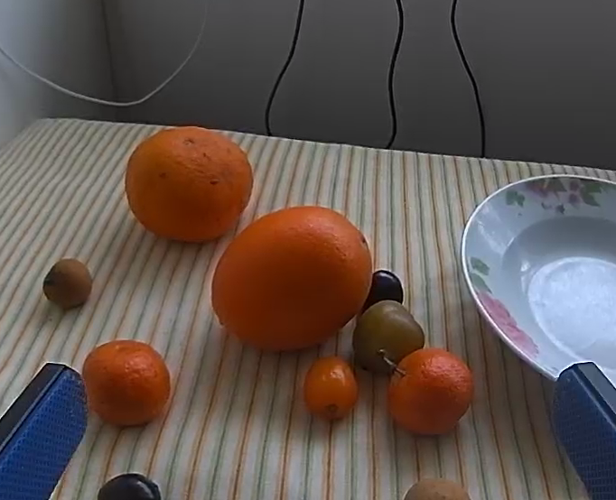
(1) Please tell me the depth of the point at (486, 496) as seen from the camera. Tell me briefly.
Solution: 20.6 centimetres.
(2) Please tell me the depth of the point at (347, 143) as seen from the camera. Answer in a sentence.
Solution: It's roughly 57.5 centimetres from the lens.
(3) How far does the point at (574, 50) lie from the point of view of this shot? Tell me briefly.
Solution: Looks like 48.5 centimetres.
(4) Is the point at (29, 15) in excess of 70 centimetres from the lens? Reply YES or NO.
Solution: NO.
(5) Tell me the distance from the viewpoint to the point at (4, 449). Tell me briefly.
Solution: About 7.6 centimetres from the camera.
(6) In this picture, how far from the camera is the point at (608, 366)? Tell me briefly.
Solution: 24.9 centimetres or so.
